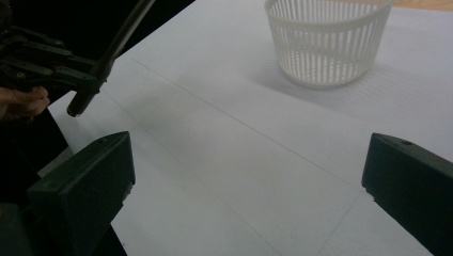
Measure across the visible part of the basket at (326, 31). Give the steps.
Real span ≈ 11.7 cm
Opposite edges: (275, 44), (378, 44)
Apparent span = 378 − 275 = 103 px
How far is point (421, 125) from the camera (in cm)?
23.5
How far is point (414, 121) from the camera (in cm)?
24.0
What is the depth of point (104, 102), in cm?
44.0
